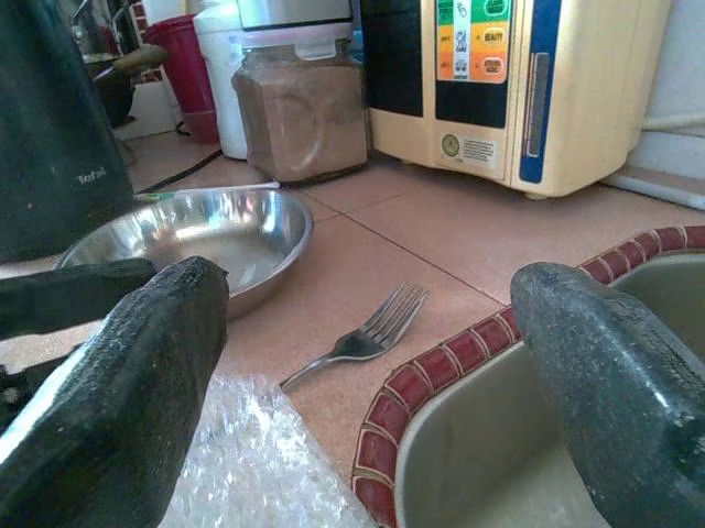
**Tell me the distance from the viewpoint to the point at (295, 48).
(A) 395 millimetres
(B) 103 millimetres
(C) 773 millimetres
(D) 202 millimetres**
A

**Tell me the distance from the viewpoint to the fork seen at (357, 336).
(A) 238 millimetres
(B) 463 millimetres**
A

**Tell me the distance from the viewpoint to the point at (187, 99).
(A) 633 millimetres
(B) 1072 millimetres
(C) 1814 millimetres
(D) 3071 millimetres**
A

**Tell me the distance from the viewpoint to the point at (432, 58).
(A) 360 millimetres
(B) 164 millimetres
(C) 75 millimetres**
A

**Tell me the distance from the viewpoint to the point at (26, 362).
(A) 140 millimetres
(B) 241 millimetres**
B

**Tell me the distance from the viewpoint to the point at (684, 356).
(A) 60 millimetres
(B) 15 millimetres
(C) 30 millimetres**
A

